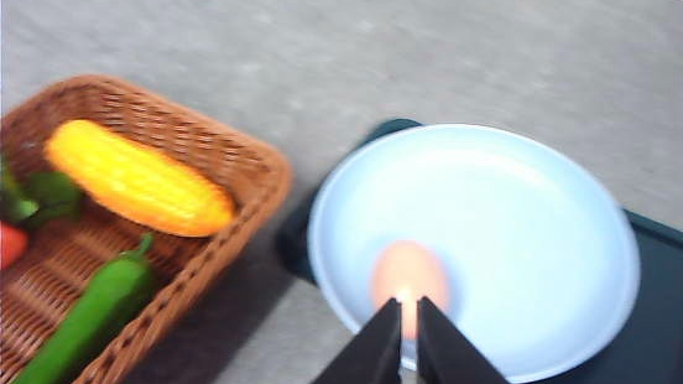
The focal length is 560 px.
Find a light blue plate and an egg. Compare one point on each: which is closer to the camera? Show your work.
Light blue plate: pixel (532, 239), depth ≈ 37.1 cm
Egg: pixel (408, 274), depth ≈ 30.6 cm
Depths: 30.6 < 37.1
Closer to the camera: egg
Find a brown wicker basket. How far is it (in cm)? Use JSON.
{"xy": [42, 285], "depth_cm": 33.6}
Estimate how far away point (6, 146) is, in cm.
35.2
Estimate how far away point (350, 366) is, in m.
0.091
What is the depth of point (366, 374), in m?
0.087
